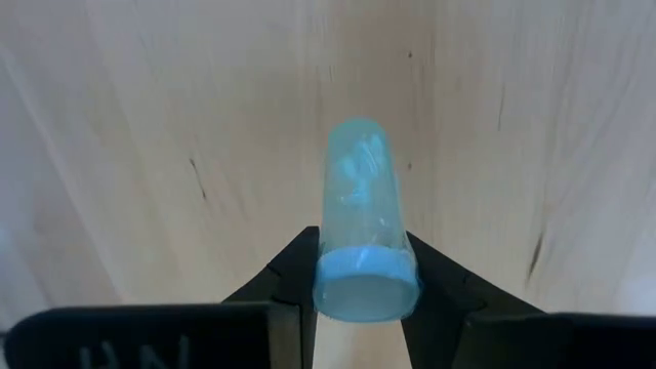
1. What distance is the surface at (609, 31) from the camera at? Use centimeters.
approx. 12.3 centimeters
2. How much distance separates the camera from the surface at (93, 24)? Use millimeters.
approx. 136 millimeters
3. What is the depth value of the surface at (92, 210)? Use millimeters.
approx. 177 millimeters
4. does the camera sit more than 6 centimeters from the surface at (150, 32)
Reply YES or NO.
YES
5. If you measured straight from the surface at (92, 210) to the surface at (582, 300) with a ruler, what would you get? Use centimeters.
approx. 26.8 centimeters
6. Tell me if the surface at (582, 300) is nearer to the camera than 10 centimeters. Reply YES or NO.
NO
